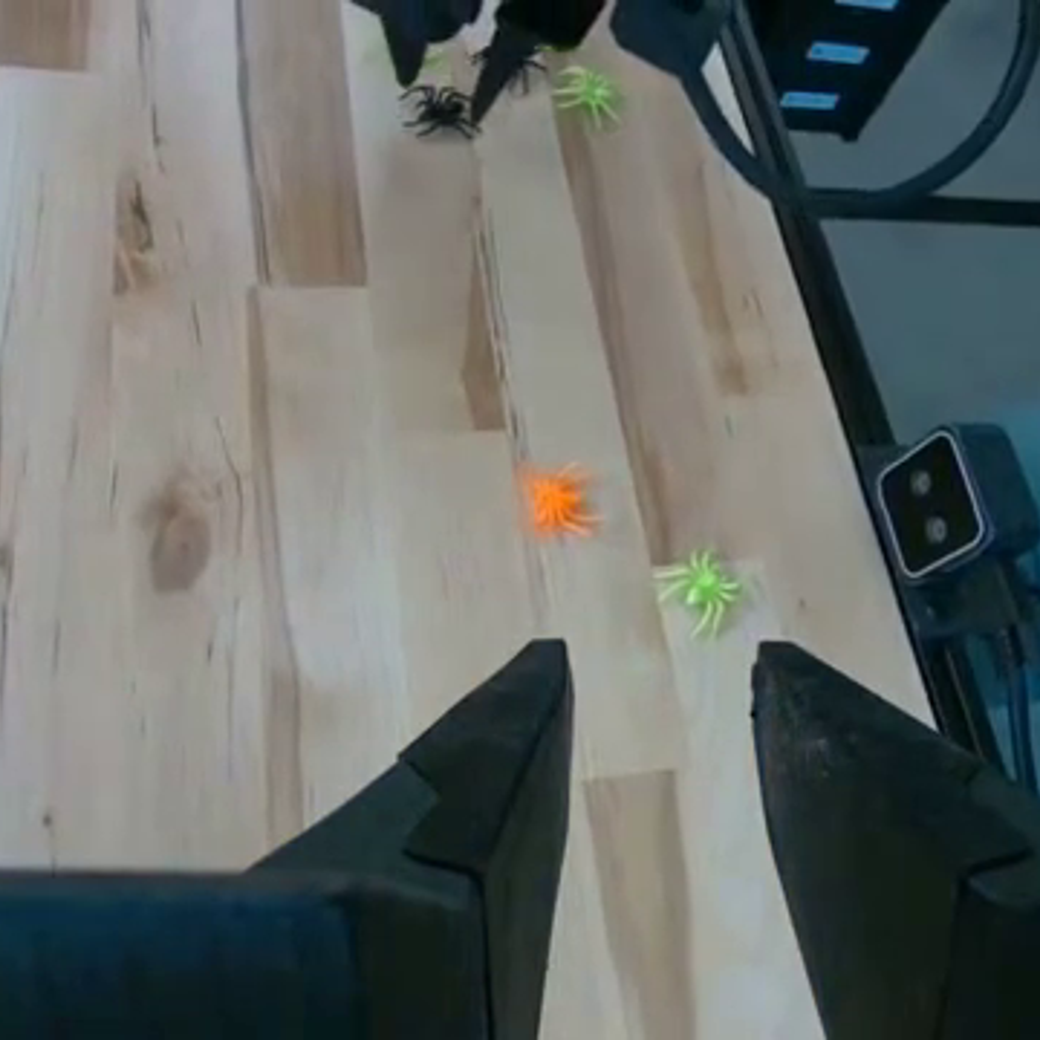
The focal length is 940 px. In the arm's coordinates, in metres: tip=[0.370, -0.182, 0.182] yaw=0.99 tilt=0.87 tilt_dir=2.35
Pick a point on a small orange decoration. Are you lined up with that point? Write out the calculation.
Small orange decoration: at (553, 489)
Going straight down, the gripper lands at: (469, 895)
Gap right in the image ~ 0.022 m
Gap up in the image ~ 0.136 m
Image right, in the arm's axes = (cos(yaw), sin(yaw)) = (cos(0.99), sin(0.99)) = (0.549, 0.836)
Image up, in the arm's axes = (-sin(yaw), cos(yaw)) = (-0.836, 0.549)
Move = gap right * image right + gap up * image up = 0.022 * (0.549, 0.836) + 0.136 * (-0.836, 0.549) = (-0.102, 0.093) m
Goal = tip + move = (0.370, -0.182) + (-0.102, 0.093) = (0.268, -0.089) m
Length of the move = sqrt((-0.102)**2 + 0.093**2) = 0.138 m
Lined up (within 0.02 m)? 0.138 >= 0.02, so no
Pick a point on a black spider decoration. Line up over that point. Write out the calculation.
Black spider decoration: at (443, 105)
Going straight down, the gripper lands at: (469, 895)
Gap right in the image ~ -0.032 m
Gap up in the image ~ 0.313 m
Image right, in the arm's axes = (cos(yaw), sin(yaw)) = (cos(0.99), sin(0.99)) = (0.549, 0.836)
Image up, in the arm's axes = (-sin(yaw), cos(yaw)) = (-0.836, 0.549)
Move = gap right * image right + gap up * image up = -0.032 * (0.549, 0.836) + 0.313 * (-0.836, 0.549) = (-0.279, 0.145) m
Goal = tip + move = (0.370, -0.182) + (-0.279, 0.145) = (0.091, -0.037) m
Length of the move = sqrt((-0.279)**2 + 0.145**2) = 0.314 m
Lined up already (within 0.02 m)? 0.314 >= 0.02, so no
